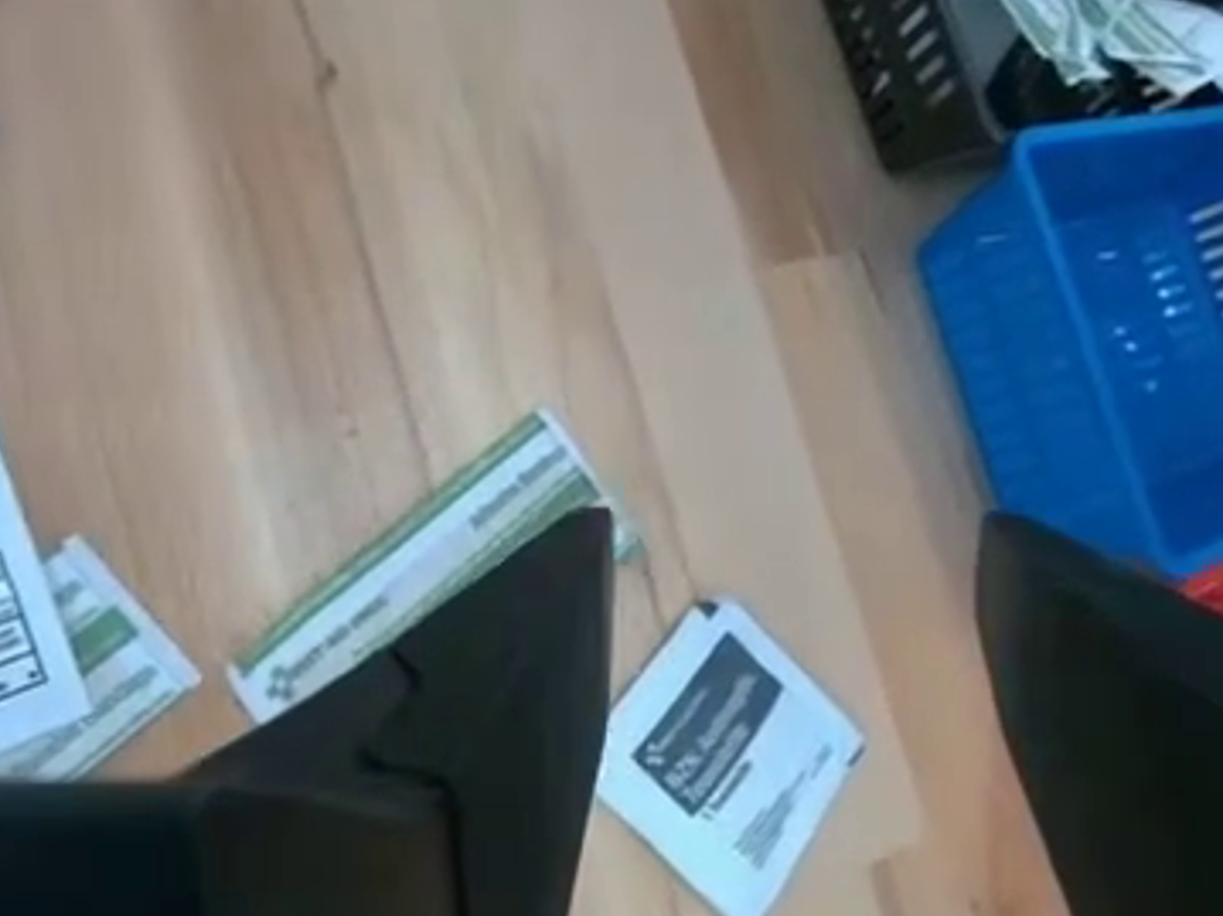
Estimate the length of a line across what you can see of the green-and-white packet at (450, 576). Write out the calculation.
Actual span ≈ 8.4 cm
Endpoints: (252, 717), (591, 477)
Apparent span = sqrt((591 - 252)^2 + (717 - 477)^2) = 415 px
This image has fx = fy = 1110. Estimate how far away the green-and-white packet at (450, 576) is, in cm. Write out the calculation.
Distance = focal length * actual span / apparent span = 1110 * 8.4 / 415 = 22.5 cm
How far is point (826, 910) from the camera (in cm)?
25.3
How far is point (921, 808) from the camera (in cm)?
27.3
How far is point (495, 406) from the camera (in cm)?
24.4
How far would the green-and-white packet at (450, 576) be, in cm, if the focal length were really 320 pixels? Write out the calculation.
Distance = focal length * actual span / apparent span = 320 * 8.4 / 415 = 6.5 cm
